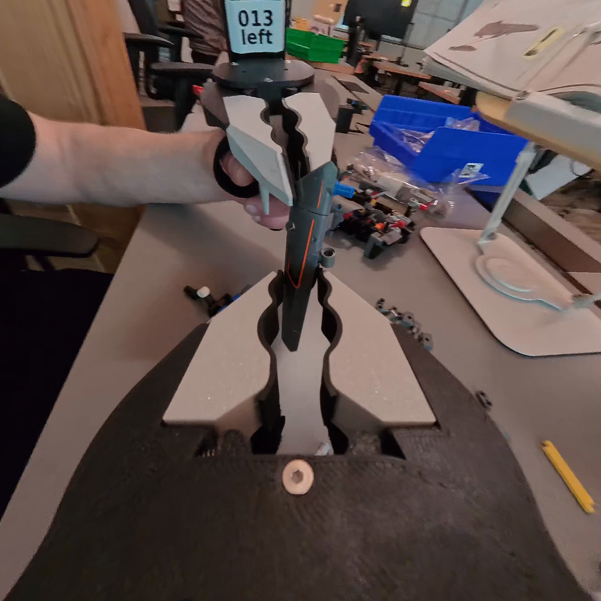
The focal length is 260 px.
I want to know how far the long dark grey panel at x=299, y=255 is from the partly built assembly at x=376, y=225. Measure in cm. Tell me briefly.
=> 25.5 cm
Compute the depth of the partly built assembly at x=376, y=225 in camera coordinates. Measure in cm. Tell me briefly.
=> It's about 34.7 cm away.
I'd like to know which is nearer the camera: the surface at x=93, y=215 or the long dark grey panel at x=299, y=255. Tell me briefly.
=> The long dark grey panel at x=299, y=255 is closest.
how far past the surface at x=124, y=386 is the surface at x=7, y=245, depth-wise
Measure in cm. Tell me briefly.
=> Around 25.1 cm, I think.
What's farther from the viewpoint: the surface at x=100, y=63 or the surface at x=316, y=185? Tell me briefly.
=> It's the surface at x=100, y=63.
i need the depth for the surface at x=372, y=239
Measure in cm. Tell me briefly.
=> About 31.8 cm.
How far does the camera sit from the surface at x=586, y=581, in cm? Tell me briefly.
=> Roughly 15.7 cm.
